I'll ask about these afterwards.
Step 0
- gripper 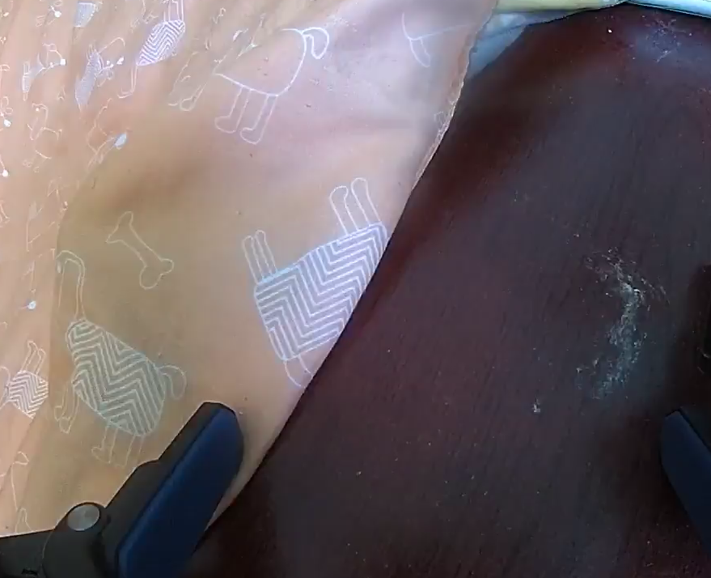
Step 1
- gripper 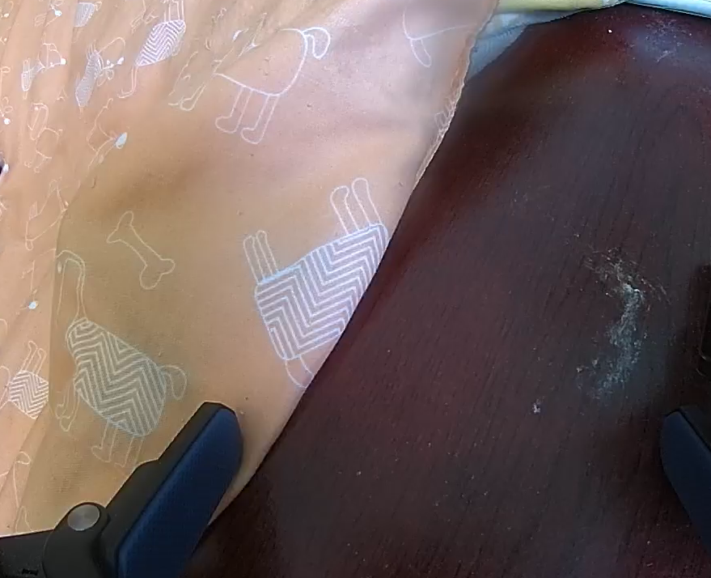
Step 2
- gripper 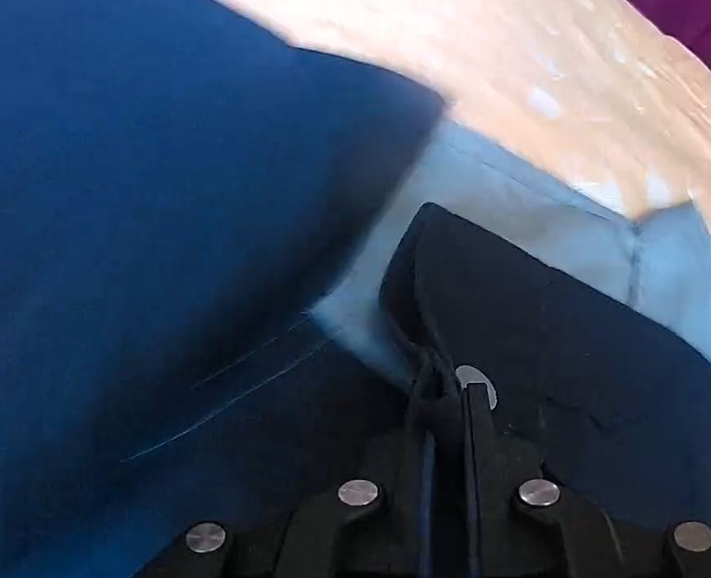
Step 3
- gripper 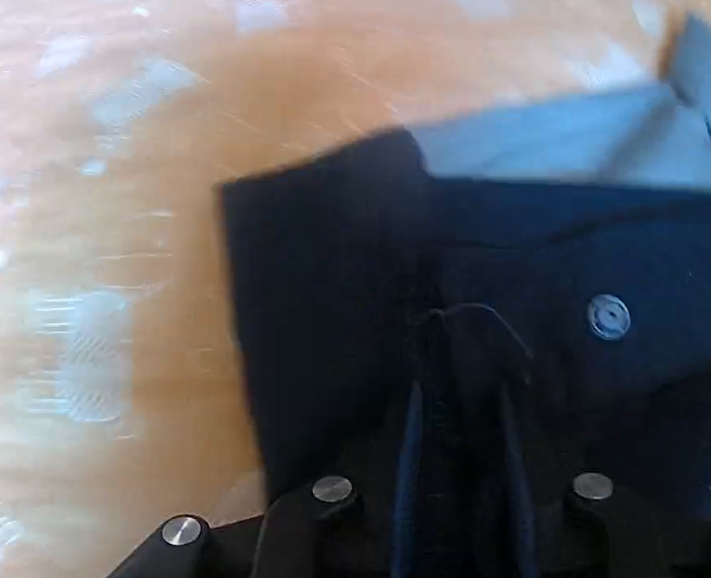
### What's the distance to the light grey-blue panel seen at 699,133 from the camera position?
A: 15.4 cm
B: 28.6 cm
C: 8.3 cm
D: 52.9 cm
A

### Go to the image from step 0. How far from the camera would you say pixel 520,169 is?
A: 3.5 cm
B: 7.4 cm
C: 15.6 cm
C

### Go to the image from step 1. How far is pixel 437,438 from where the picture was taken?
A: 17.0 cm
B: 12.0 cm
B

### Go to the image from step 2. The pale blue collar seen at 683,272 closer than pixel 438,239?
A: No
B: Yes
A

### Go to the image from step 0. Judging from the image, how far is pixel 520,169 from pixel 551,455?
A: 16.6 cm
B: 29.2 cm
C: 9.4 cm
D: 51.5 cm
C

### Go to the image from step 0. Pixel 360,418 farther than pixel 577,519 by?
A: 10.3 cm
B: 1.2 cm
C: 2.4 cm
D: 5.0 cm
C

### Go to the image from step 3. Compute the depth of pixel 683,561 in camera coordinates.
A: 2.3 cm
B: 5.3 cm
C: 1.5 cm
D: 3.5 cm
B

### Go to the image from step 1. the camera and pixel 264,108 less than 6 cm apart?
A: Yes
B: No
B

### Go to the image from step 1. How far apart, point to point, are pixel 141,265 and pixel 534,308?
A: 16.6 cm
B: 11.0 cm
B

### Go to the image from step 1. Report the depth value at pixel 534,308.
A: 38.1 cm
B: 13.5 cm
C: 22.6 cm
B

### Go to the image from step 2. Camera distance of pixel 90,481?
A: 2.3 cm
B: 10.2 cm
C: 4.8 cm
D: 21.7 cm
B

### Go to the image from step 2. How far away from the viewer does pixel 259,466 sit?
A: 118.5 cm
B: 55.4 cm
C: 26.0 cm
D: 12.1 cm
D

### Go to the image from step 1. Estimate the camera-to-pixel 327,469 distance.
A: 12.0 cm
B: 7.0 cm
A

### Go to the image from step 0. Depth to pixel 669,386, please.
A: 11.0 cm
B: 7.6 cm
A

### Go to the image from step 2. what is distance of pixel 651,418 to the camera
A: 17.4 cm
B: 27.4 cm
A

